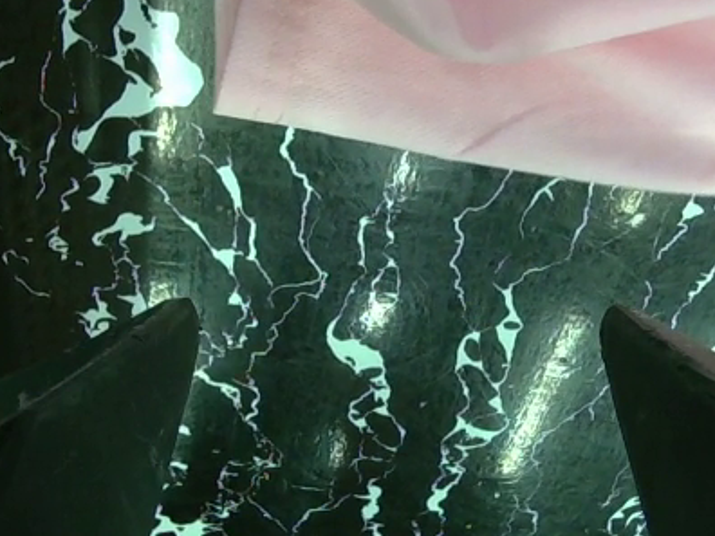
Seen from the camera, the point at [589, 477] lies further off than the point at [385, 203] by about 4.5 inches.
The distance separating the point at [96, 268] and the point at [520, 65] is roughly 6.4 inches.
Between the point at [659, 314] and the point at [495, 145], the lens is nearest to the point at [495, 145].
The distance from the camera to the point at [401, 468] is 13.5 inches.
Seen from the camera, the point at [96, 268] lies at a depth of 10.1 inches.
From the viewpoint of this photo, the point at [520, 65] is 8.2 inches away.
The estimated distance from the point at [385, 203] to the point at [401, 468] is 6.1 inches.
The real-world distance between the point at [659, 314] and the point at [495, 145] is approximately 4.7 inches.
